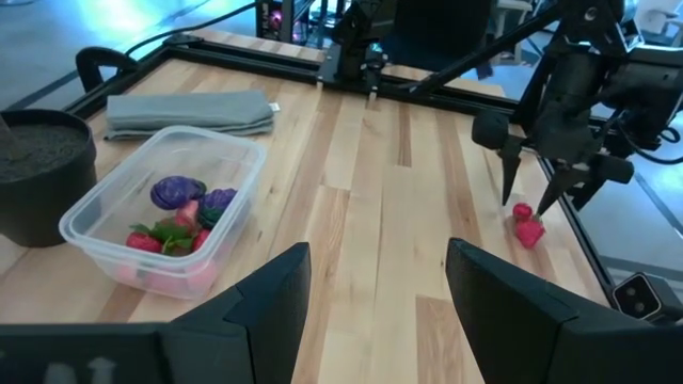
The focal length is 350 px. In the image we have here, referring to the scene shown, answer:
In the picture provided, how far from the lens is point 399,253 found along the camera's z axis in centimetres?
41.0

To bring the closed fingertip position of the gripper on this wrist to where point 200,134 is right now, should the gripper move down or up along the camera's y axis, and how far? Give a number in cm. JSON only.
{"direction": "up", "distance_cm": 8.6}

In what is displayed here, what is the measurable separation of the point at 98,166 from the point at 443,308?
1.495 feet

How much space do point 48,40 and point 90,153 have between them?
315.3cm

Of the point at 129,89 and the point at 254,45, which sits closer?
the point at 129,89

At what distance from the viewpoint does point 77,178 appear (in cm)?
32.2

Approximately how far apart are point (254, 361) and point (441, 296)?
0.345 meters

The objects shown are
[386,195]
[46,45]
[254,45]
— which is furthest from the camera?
[46,45]

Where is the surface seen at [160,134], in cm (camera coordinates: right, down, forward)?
(-19.8, -6.5, 36.9)

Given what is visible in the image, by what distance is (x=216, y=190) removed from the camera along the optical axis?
1.217ft

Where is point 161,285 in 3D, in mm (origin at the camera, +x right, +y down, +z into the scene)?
(-163, 80, 306)

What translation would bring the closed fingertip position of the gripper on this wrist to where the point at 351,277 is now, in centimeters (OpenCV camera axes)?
(-0.3, 7.0, 26.5)

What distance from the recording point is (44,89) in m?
2.055

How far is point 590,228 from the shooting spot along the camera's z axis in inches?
75.66

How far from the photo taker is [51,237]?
338mm

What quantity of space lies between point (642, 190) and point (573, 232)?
247.5 centimetres

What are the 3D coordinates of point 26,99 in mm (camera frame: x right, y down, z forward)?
(-1813, -544, 1945)

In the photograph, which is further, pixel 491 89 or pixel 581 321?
pixel 491 89

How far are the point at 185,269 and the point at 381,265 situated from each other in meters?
0.209

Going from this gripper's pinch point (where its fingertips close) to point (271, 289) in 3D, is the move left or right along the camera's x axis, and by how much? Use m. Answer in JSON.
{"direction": "left", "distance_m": 0.025}

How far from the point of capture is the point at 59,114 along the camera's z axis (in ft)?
1.161

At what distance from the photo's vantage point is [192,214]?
36.6 centimetres

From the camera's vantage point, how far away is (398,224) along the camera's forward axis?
445 millimetres

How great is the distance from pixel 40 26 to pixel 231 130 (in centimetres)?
333.3

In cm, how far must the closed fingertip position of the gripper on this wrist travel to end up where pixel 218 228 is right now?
21.7

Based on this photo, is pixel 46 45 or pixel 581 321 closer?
pixel 581 321

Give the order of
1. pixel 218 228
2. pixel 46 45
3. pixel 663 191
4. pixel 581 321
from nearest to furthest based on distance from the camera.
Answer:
pixel 581 321 → pixel 218 228 → pixel 663 191 → pixel 46 45
